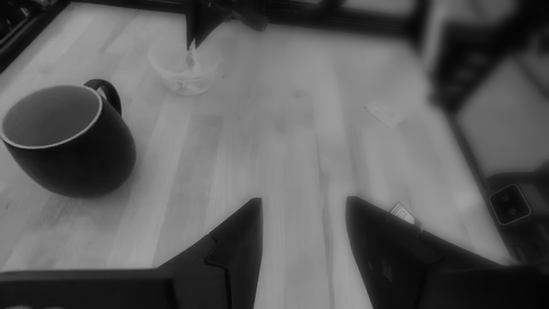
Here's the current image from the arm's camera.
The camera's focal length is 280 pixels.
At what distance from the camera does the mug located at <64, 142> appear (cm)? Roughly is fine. Maybe 24 centimeters.
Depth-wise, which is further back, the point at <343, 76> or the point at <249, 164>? The point at <343, 76>, I'd say.
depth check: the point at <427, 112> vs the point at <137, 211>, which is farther The more distant is the point at <427, 112>.
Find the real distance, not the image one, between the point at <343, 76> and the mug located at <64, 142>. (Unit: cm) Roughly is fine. Around 43 centimeters, point to point.
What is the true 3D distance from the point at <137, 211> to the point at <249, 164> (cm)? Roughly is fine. My estimate is 15 centimeters.
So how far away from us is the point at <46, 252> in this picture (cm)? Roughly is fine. 28 centimeters.
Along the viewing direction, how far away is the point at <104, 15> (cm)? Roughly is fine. About 54 centimeters from the camera.
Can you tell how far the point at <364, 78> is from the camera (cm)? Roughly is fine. The depth is 51 centimeters.
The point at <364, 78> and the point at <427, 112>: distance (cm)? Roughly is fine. Around 12 centimeters.
